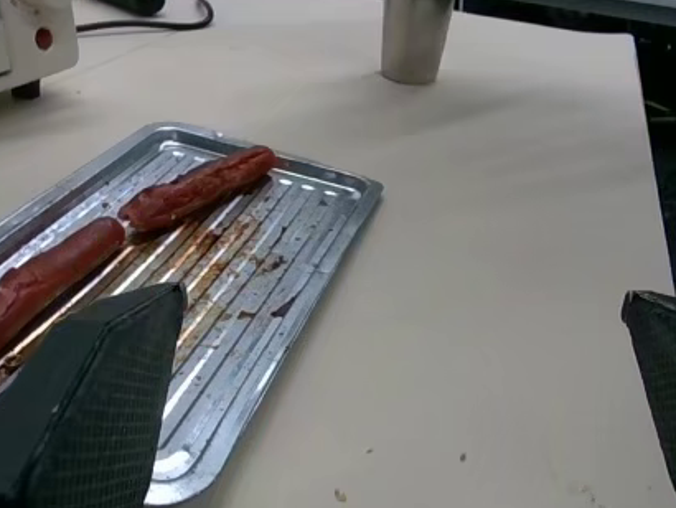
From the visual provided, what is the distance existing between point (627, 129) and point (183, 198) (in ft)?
1.115

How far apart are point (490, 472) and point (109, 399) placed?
0.526ft

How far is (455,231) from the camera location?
0.329m

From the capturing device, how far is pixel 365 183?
352 millimetres

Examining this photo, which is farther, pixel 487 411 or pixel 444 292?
pixel 444 292

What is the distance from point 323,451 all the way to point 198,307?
0.083 metres

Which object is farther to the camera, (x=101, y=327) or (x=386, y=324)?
(x=386, y=324)

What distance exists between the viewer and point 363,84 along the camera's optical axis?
508 mm

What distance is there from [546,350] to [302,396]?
101mm

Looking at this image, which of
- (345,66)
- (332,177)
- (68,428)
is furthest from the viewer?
(345,66)

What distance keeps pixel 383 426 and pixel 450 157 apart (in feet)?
0.755

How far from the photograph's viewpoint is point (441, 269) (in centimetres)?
29.9

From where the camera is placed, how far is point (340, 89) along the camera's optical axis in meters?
0.495

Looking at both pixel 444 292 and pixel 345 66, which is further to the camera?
pixel 345 66

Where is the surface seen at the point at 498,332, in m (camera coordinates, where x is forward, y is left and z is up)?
(0.263, -0.066, -0.032)

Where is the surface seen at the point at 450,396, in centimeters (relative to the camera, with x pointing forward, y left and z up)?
(23.0, -4.1, -5.1)

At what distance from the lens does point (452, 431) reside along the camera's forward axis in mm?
217

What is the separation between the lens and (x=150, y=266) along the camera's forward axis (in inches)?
10.98

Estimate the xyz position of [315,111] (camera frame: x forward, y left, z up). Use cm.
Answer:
(45.2, 1.5, 9.8)

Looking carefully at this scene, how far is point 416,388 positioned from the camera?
233 millimetres

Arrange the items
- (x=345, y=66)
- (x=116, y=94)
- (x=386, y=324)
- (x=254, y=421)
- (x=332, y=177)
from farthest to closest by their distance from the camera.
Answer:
1. (x=345, y=66)
2. (x=116, y=94)
3. (x=332, y=177)
4. (x=386, y=324)
5. (x=254, y=421)

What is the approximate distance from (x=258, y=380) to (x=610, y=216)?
0.236 meters

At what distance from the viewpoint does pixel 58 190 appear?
312mm
